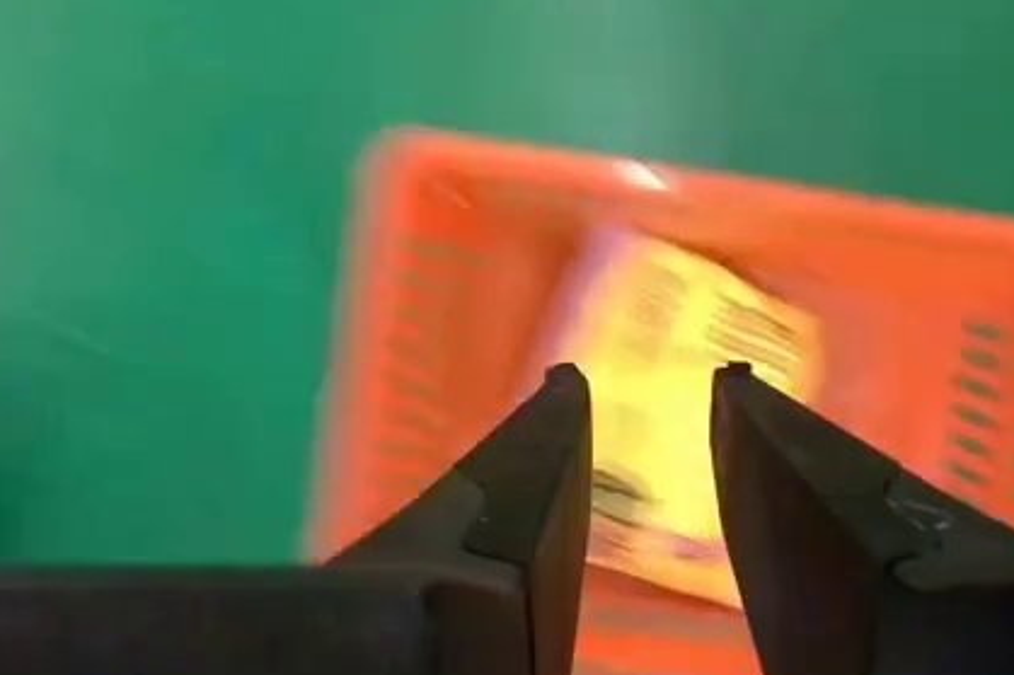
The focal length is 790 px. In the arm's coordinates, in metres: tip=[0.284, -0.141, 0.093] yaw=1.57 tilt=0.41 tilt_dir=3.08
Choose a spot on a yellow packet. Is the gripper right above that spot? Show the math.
Yellow packet: pixel (666, 318)
Where the gripper would land: (616, 364)
Gap right in the picture ≈ 0.012 m
Gap up in the picture ≈ 0.011 m
Picture right, in the arm's axes = (cos(yaw), sin(yaw)) = (cos(1.57), sin(1.57)) = (0.001, 1.000)
Picture up, in the arm's axes = (-sin(yaw), cos(yaw)) = (-1.000, 0.001)
Move = gap right * picture right + gap up * picture up = 0.012 * (0.001, 1.000) + 0.011 * (-1.000, 0.001) = (-0.011, 0.012) m
Target = tip + move = (0.284, -0.141) + (-0.011, 0.012) = (0.273, -0.129) m
Distance to move = sqrt((-0.011)^2 + 0.012^2) = 0.016 m
Lined up (within 0.02 m)? 0.016 < 0.02, so yes
